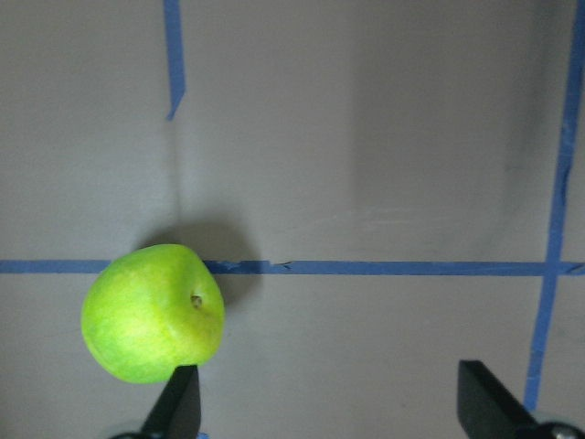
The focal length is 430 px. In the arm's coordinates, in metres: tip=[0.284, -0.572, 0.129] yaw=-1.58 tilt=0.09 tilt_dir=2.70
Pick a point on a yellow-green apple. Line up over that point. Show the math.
Yellow-green apple: pixel (153, 313)
Spot straight below the gripper: (319, 267)
Offset right in the picture ≈ -0.094 m
Offset up in the picture ≈ -0.008 m
Picture right, in the arm's axes = (cos(yaw), sin(yaw)) = (cos(-1.58), sin(-1.58)) = (-0.009, -1.000)
Picture up, in the arm's axes = (-sin(yaw), cos(yaw)) = (1.000, -0.009)
Move = offset right × picture right + offset up × picture up = -0.094 × (-0.009, -1.000) + (-0.008) × (1.000, -0.009) = (-0.007, 0.094) m
Goal = tip + move = (0.284, -0.572) + (-0.007, 0.094) = (0.277, -0.478) m
Distance to move = √((-0.007)² + 0.094²) = 0.094 m
Lined up to begin with (within 0.02 m)? 0.094 ≥ 0.02, so no
